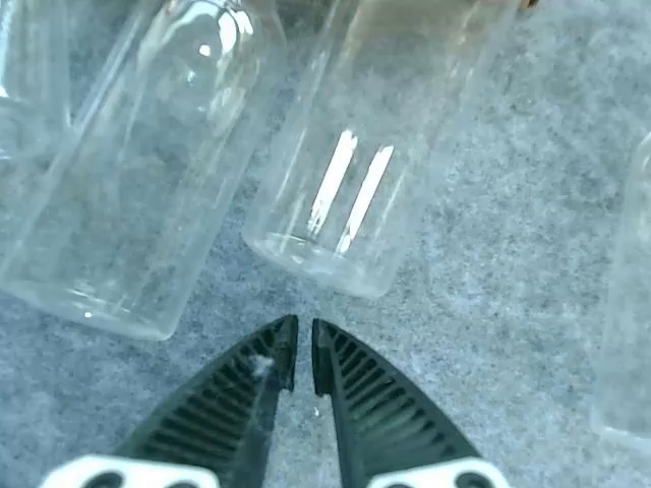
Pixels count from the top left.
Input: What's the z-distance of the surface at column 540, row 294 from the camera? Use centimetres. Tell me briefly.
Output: From the lens, the surface at column 540, row 294 is about 14.2 cm away.
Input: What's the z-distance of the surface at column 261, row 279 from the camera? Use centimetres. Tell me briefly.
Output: From the lens, the surface at column 261, row 279 is about 13.7 cm away.
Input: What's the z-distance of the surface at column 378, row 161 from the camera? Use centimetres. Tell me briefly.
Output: From the lens, the surface at column 378, row 161 is about 14.4 cm away.
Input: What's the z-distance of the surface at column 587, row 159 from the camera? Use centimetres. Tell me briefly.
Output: From the lens, the surface at column 587, row 159 is about 14.9 cm away.
